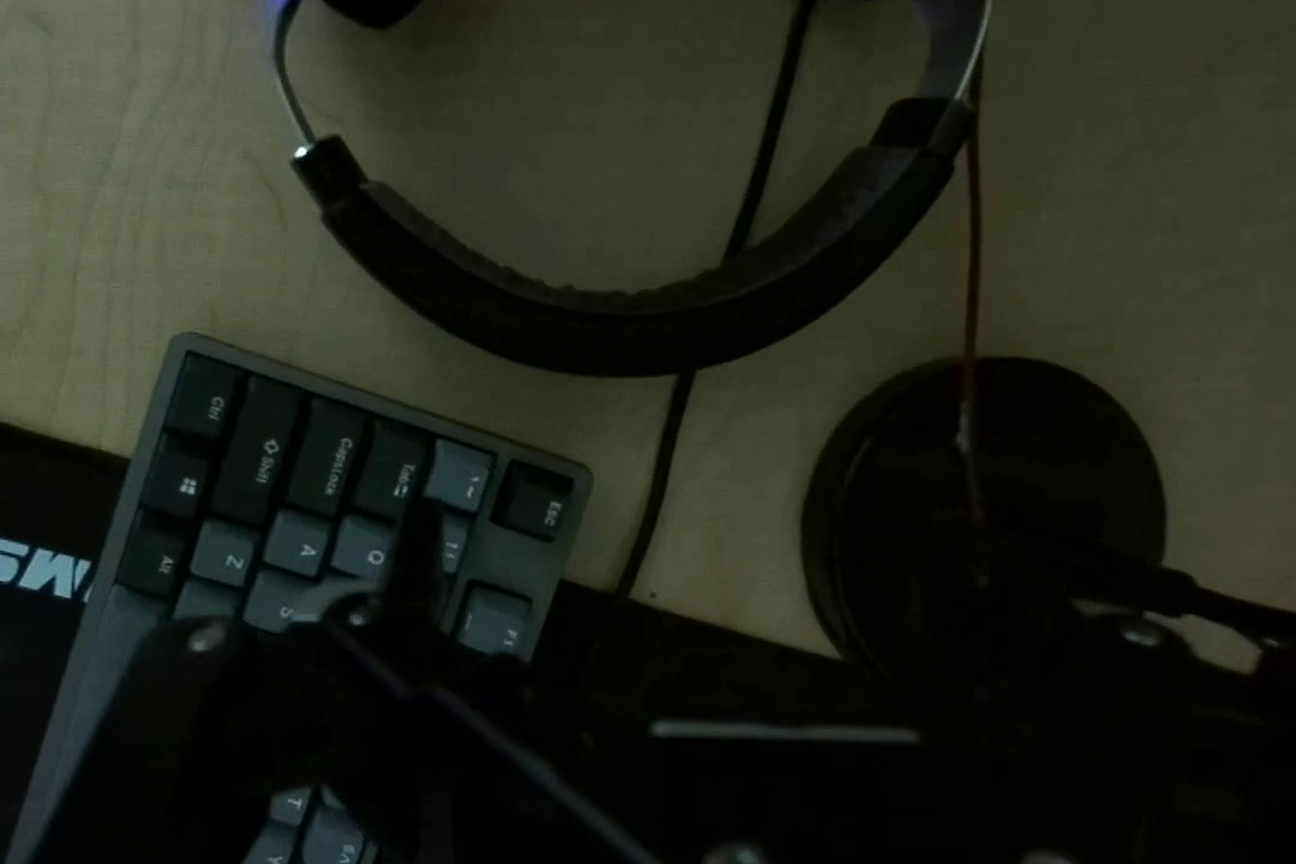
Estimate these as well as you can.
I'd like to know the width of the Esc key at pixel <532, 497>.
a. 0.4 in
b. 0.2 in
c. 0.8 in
c.

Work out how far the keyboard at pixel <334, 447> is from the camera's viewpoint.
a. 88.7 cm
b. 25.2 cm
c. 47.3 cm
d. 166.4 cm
b.

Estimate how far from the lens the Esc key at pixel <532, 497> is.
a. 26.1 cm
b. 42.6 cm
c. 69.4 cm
a.

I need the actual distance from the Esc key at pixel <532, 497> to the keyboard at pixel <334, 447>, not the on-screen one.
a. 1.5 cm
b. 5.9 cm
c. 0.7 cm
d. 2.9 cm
b.

